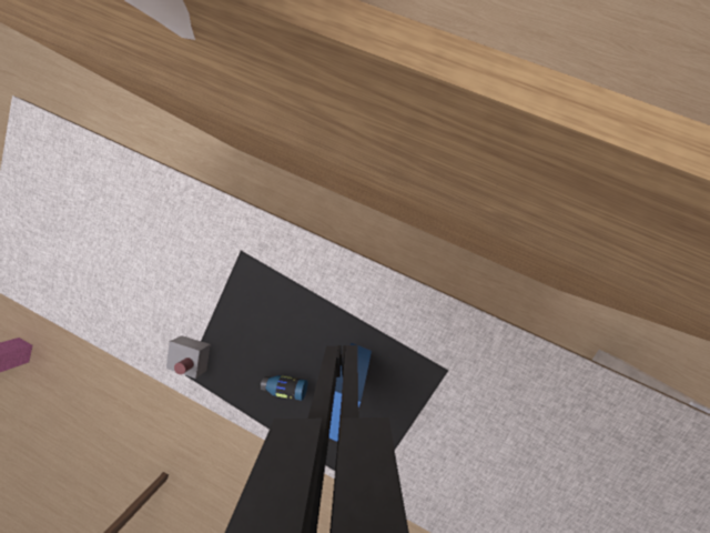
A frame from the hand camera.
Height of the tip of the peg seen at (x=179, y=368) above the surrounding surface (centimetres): 3
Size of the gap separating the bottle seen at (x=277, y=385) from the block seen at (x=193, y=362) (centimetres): 17
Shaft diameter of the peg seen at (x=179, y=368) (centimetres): 3
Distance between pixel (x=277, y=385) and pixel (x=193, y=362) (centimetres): 22
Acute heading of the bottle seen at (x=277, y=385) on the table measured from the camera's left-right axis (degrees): 4
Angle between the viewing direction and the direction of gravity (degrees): 11
